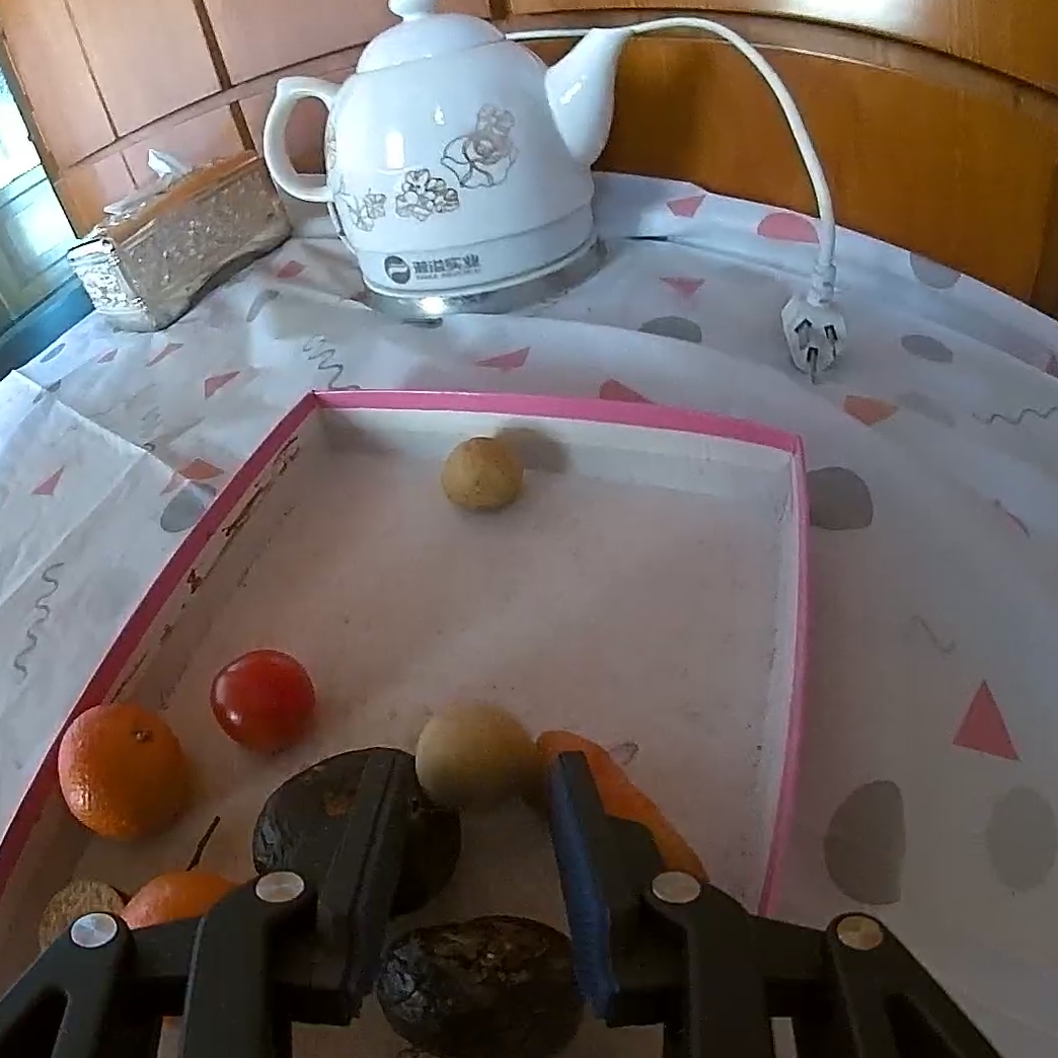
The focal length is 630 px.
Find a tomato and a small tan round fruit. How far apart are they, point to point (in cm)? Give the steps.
Tomato: at (261, 697), depth: about 15.9 cm
Small tan round fruit: at (480, 477), depth: about 20.1 cm
Gap in the image plane: about 8.9 cm
Depth gap = 20.1 - 15.9 = 4.2 cm
Straight-line distance = sqrt(gap in the image plane^2 + depth gap^2) = sqrt(8.9^2 + 4.2^2) = 9.8 cm
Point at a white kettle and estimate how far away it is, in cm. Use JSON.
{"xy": [464, 148], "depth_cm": 24.1}
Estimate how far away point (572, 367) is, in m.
0.25
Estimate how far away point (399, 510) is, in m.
0.22
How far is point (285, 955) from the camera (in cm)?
6.8
